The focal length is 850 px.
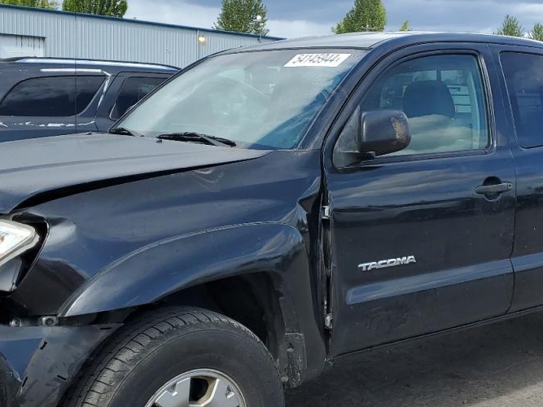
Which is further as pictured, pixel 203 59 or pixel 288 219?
pixel 203 59

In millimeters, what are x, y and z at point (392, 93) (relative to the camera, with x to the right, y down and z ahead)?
(544, -494, 3808)

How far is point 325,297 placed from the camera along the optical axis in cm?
337

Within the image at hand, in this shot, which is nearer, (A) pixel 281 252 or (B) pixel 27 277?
(B) pixel 27 277

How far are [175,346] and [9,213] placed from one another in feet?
2.25

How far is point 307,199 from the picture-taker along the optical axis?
3315 mm

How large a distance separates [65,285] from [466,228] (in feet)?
6.36

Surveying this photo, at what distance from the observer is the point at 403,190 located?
3611 mm

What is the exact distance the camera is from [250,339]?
302 centimetres

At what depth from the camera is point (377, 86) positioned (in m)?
3.74

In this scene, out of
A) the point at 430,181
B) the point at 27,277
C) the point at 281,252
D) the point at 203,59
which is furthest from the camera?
the point at 203,59

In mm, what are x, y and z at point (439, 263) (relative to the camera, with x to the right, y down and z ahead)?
(745, 266, 3758)

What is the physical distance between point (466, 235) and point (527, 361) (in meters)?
1.70

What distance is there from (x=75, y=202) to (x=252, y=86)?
4.79 ft

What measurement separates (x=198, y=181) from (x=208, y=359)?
2.09 feet

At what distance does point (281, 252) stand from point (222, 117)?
3.42 feet

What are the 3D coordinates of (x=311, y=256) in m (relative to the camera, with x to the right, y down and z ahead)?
(0.16, 0.21, 3.31)

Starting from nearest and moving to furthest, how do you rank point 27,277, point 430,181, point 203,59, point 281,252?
point 27,277, point 281,252, point 430,181, point 203,59

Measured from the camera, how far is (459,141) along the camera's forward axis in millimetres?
3992

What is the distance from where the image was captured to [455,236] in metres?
3.80

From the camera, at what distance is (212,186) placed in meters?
3.09

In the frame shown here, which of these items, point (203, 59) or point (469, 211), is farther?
point (203, 59)

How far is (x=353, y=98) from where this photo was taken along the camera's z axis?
11.8 ft
